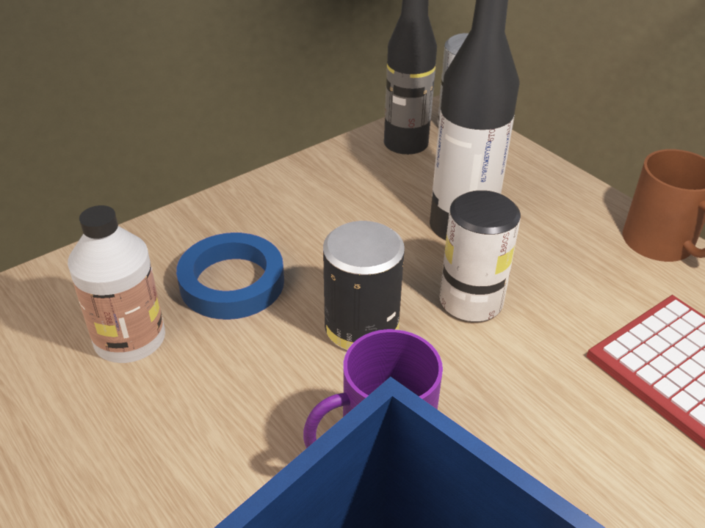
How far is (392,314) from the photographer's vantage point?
72.2 centimetres

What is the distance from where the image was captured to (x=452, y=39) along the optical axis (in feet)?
3.231

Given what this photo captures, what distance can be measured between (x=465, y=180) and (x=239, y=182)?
29.7 cm

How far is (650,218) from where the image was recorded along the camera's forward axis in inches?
32.46

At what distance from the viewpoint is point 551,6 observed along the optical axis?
9.985ft

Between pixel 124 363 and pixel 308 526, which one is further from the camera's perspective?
pixel 124 363

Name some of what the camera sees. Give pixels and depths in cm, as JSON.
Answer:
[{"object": "can", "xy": [478, 254], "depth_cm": 71.1}]

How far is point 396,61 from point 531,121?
61.36 inches

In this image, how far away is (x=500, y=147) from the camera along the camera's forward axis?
0.790 metres

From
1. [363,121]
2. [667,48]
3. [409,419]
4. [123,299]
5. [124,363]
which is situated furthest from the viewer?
[667,48]

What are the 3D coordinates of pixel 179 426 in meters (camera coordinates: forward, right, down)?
(0.675, -0.152, 0.143)

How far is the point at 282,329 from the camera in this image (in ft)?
2.508

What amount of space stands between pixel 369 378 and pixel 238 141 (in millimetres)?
1739

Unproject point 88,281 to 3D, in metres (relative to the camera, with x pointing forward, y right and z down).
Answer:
(0.661, -0.228, 0.015)

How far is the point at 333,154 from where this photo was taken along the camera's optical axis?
100.2 centimetres

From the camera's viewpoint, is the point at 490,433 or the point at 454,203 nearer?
the point at 490,433

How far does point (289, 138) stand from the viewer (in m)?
2.296

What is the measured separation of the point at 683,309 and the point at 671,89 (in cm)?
202.6
